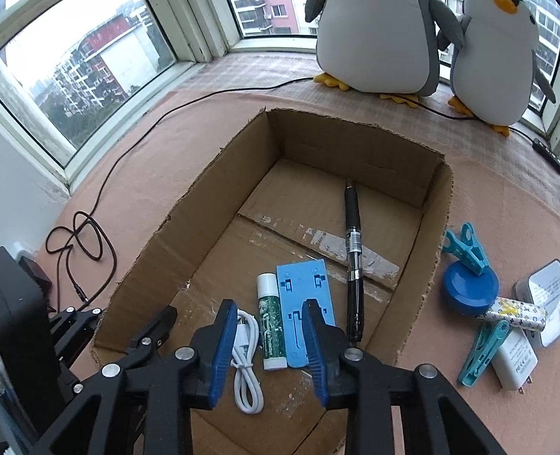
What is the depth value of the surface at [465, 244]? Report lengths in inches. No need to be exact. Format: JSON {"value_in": 7}
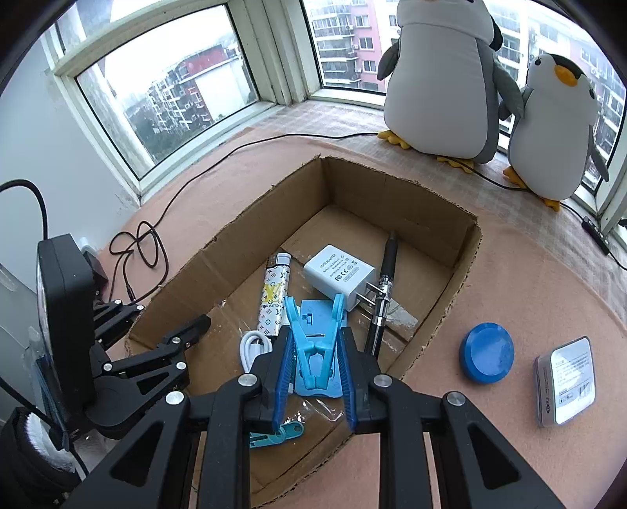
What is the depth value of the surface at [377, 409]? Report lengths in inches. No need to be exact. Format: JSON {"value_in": 3}
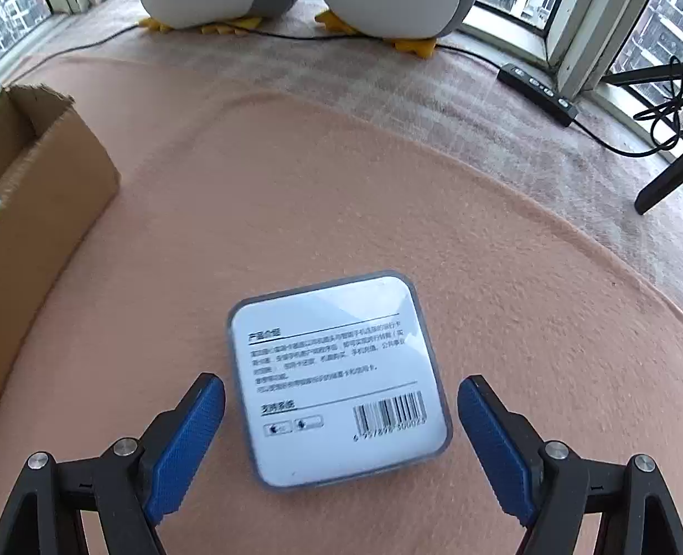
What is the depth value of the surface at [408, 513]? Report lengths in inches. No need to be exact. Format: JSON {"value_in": 4}
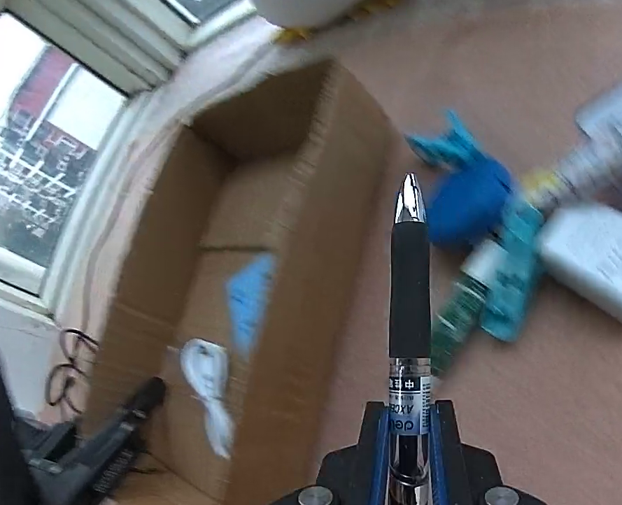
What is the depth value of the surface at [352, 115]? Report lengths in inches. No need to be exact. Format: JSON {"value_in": 9}
